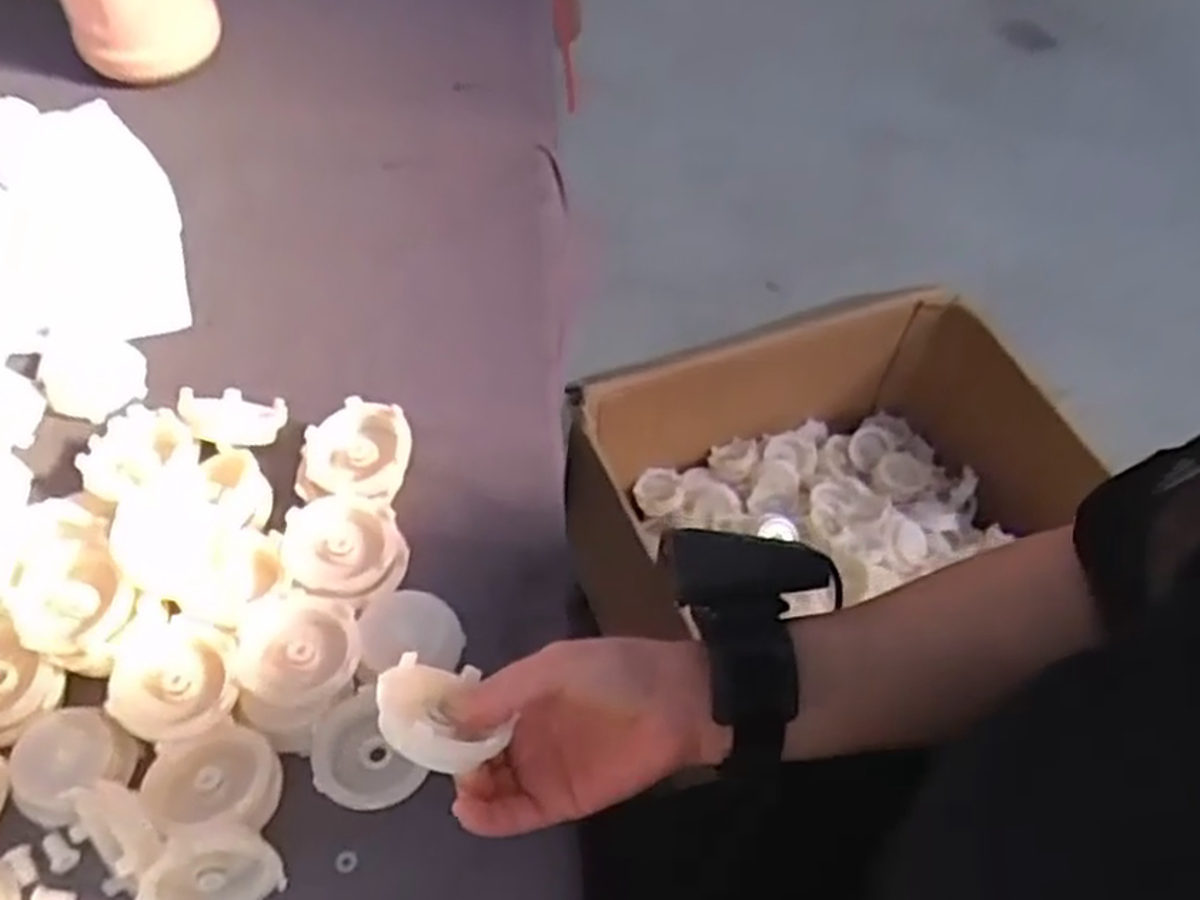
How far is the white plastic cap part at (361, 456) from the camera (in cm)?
50.8
